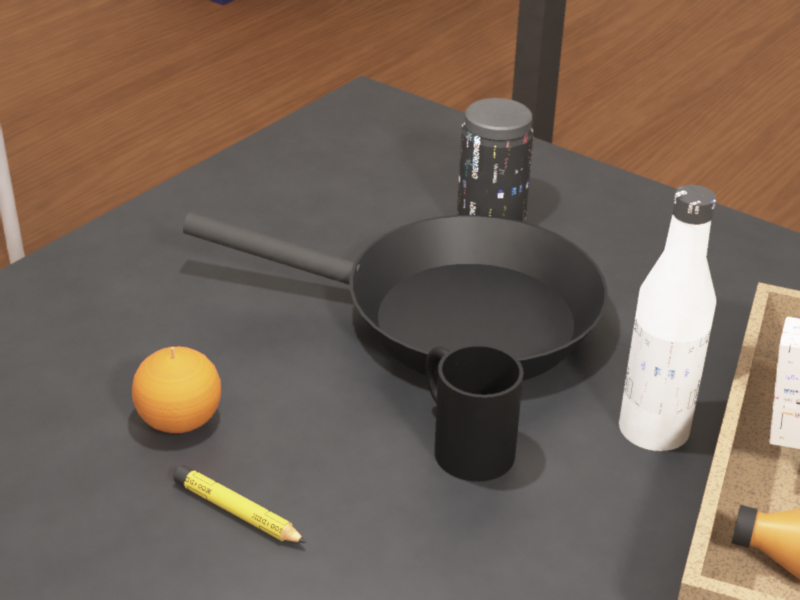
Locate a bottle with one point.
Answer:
(671,330)

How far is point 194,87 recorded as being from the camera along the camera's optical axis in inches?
120.25

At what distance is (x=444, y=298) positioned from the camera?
4.067 feet

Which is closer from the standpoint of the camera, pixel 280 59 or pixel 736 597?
pixel 736 597

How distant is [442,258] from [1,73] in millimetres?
2132

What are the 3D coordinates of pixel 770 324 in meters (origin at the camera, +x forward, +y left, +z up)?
(1.154, -0.334, -0.022)

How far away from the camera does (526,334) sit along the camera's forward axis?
119.5 cm

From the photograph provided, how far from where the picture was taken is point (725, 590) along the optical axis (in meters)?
0.851

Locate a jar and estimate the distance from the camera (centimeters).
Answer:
(495,159), 126.2 centimeters

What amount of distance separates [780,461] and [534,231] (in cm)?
34.4

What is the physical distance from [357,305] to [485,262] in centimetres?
18.6

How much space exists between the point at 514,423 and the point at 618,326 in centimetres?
23.6

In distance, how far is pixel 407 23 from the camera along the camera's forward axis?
3.386 meters

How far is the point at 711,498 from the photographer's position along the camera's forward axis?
921 mm

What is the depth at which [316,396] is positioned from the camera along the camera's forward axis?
1122 millimetres

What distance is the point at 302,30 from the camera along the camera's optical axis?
3336 mm

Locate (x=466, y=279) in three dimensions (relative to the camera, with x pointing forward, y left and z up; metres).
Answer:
(1.267, -0.066, 0.020)

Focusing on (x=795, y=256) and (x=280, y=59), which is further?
(x=280, y=59)

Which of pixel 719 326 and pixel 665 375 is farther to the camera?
pixel 719 326
